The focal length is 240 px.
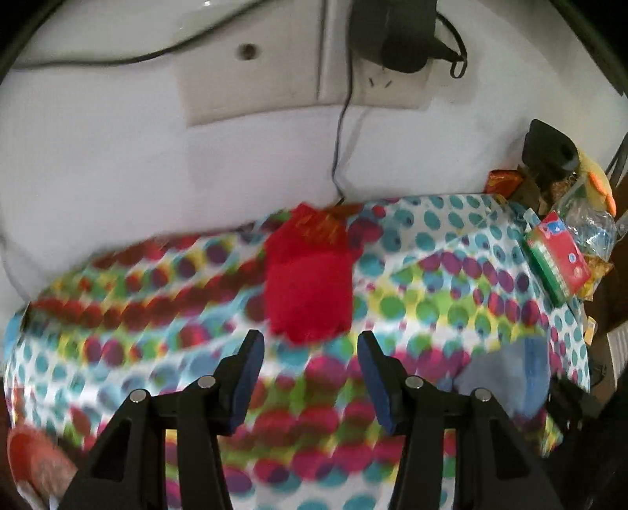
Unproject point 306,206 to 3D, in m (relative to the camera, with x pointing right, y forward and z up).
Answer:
(-0.003, 0.188, 0.051)

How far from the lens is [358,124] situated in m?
0.159

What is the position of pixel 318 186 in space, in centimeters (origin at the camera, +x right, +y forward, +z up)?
(0.8, 20.7, 7.5)

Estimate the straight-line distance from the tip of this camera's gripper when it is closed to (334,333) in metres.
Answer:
0.020

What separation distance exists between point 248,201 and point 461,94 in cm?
22.0

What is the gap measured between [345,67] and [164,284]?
222 mm

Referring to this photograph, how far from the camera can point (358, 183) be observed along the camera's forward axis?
0.713 ft

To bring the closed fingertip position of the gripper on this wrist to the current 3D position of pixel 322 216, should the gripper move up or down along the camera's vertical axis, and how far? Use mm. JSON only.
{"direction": "up", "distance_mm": 75}

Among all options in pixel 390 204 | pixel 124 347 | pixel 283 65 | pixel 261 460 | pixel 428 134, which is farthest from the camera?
pixel 390 204

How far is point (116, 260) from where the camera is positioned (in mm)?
175

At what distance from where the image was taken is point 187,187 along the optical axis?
0.527ft

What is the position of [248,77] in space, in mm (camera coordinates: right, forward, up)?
(-36, 103, 111)

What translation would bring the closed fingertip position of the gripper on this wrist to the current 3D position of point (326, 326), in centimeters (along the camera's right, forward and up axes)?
(1.0, 1.1, 0.1)

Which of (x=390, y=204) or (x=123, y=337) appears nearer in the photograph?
(x=123, y=337)

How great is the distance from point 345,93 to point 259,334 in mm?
158

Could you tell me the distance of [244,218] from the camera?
0.212 m

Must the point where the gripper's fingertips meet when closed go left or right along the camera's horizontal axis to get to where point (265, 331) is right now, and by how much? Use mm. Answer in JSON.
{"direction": "left", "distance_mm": 33}

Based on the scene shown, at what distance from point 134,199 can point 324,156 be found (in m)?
0.158

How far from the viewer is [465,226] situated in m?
0.246

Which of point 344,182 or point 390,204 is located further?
point 390,204

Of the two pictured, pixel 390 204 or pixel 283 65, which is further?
pixel 390 204

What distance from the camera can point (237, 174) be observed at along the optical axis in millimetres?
169

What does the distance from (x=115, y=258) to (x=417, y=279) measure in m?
0.285

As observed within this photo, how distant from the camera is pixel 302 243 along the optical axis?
0.534 ft

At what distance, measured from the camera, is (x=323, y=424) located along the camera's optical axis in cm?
14.6

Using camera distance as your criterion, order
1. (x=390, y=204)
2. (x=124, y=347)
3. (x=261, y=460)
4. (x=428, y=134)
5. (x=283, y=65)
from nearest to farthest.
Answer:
(x=283, y=65) → (x=261, y=460) → (x=124, y=347) → (x=428, y=134) → (x=390, y=204)

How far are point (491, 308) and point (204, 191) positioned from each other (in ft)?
0.946
